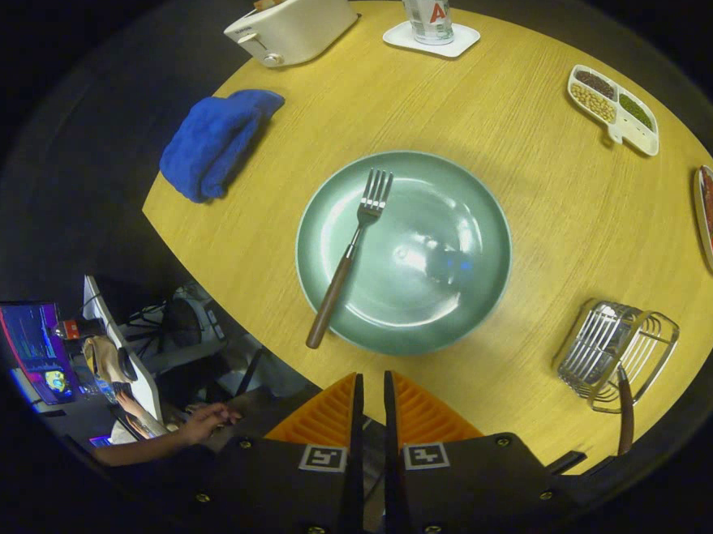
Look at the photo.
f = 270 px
Please report the distance between the lens and the green plate at (x=475, y=310).
Answer:
around 213 millimeters
Point (x=199, y=108) — depth?
Answer:
around 268 millimeters
How far off is the fork at (x=350, y=254) from the green plate at (x=475, y=310)?
Answer:
around 131 millimeters
In three-dimensional space, how far apart are point (x=488, y=390) and point (x=199, y=108)?
Answer:
around 557 millimeters
Estimate the real-world distance between point (x=242, y=324) and point (x=337, y=236).
Answer:
around 185 millimeters
